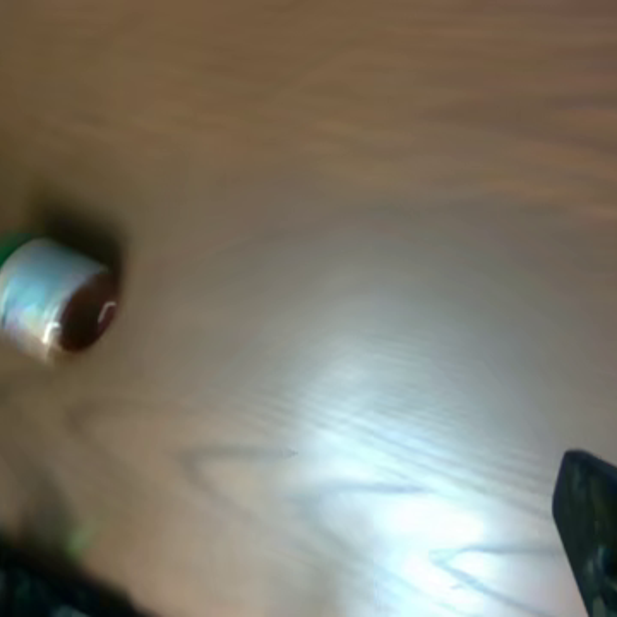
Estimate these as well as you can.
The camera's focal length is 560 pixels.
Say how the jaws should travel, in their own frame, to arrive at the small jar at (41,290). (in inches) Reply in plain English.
Measured from the fingertips in the tool frame, the small jar at (41,290) lies 5.7 inches left, 2.8 inches down and 10.4 inches forward.

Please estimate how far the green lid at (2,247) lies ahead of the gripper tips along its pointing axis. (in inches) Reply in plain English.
In the pointing direction, the distance still to close between the jaws and the green lid at (2,247) is 11.4 inches.

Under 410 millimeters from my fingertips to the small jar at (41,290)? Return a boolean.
True

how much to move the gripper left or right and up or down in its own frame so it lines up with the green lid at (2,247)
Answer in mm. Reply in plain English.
In the end effector's frame, pointing the fingers straight at the green lid at (2,247) calls for a shift of 178 millimeters left and 50 millimeters down.

